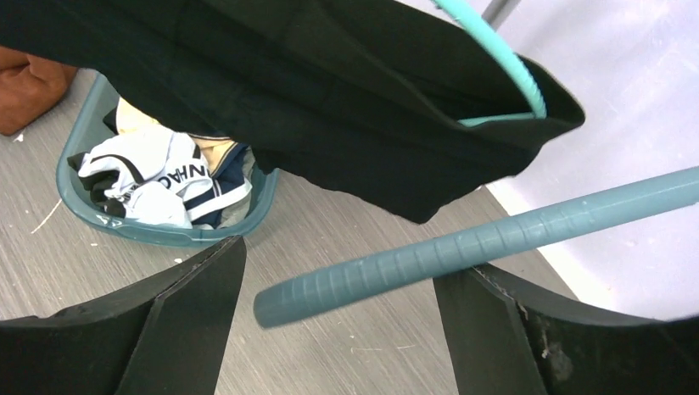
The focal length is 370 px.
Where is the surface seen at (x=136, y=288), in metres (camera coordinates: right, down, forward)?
(-0.054, 0.023, 0.090)

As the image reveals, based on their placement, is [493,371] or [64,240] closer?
[493,371]

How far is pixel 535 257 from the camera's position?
0.654 meters

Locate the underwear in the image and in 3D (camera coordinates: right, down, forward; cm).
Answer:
(284,103), at (-4.3, -6.2, 24.1)

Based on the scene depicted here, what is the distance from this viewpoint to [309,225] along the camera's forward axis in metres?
0.559

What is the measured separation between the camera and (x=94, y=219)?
401mm

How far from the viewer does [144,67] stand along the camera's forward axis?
0.212 meters

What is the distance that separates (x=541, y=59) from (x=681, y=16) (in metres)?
0.155

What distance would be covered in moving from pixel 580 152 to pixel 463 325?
0.556 metres

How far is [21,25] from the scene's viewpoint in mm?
188

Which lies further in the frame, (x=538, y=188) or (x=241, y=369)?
(x=538, y=188)

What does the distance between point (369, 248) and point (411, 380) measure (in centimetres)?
19.4

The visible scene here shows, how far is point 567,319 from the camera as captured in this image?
0.066m

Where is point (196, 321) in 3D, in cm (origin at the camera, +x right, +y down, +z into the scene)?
(-4.3, 3.5, 10.1)

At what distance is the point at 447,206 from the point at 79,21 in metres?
0.565

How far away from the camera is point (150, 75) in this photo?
0.713 ft

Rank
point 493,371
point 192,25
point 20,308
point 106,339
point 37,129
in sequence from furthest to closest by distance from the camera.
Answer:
1. point 37,129
2. point 20,308
3. point 192,25
4. point 493,371
5. point 106,339

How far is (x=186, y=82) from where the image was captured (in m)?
0.220

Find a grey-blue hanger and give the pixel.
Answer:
(462,252)
